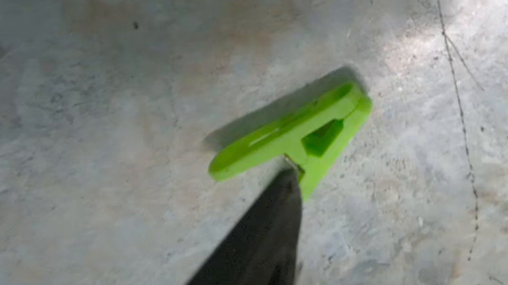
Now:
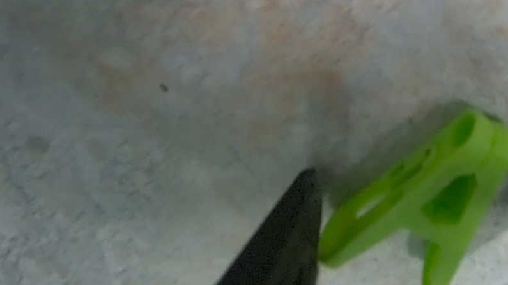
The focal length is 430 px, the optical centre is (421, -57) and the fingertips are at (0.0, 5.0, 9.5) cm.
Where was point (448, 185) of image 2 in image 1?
[324, 125]
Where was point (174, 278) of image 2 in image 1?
[53, 204]
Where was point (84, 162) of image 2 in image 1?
[29, 75]
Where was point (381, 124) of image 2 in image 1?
[286, 83]
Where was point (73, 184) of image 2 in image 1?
[5, 95]
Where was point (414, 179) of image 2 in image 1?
[300, 120]
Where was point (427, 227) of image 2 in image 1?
[301, 155]
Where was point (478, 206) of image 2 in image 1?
[338, 147]
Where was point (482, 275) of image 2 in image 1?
[321, 222]
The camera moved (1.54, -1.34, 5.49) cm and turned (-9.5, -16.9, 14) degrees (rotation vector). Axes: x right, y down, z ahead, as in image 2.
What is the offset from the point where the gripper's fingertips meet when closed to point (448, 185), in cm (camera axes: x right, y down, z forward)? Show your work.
Same point in image 1: (324, 125)
Lens distortion: small
Without the rotation = (324, 125) rotated by (9.5, 16.9, -14) degrees = (489, 47)
Disparity in y = 47 − 185 = -138 px
Pixels from centre = 47 − (-57) = 104 px
Depth = (focal length × move down − pixels from centre × move ahead) / disparity = (430 × (-1.34) − 104 × 5.49) / (-138) = (-576.2 − 570.96) / (-138) = -1147.16 / (-138) = 8.3 cm
Right of the camera ≈ 0.5 cm
Down from the camera ≈ 4.4 cm
From the fingertips = (right, down, depth) − fingertips = (0.5, 4.4, 8.3) − (0.0, 5.0, 9.5) = (0.5, -0.6, -1.2) cm
Between the fingers? maybe
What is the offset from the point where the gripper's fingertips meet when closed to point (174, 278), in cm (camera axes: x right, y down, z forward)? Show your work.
Same point in image 1: (53, 204)
Lens distortion: small
Without the rotation = (53, 204) rotated by (9.5, 16.9, -14) degrees = (297, 133)
Disparity in y = 133 − 278 = -145 px
Pixels from centre = 133 − (-57) = 190 px
Depth = (focal length × move down − pixels from centre × move ahead) / disparity = (430 × (-1.34) − 190 × 5.49) / (-145) = (-576.2 − 1043.1) / (-145) = -1619.3 / (-145) = 11.2 cm
Right of the camera ≈ -6.5 cm
Down from the camera ≈ 8.2 cm
From the fingertips = (right, down, depth) − fingertips = (-6.5, 8.2, 11.2) − (0.0, 5.0, 9.5) = (-6.5, 3.2, 1.7) cm
Between the fingers? no
